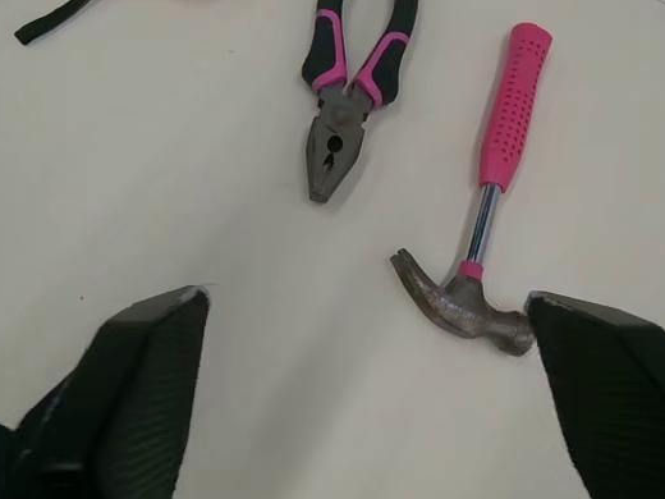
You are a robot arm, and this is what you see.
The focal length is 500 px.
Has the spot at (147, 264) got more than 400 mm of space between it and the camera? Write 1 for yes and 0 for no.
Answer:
0
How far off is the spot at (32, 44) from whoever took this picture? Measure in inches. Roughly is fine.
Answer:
About 9 in.
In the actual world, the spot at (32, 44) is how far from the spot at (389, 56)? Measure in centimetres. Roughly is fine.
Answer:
Estimated: 17 cm.
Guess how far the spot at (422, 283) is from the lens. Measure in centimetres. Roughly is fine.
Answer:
I'd estimate 23 cm.
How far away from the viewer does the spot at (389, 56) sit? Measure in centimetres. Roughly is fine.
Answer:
The spot at (389, 56) sits about 26 cm away.
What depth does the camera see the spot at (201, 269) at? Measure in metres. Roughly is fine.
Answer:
Estimated at 0.22 m.
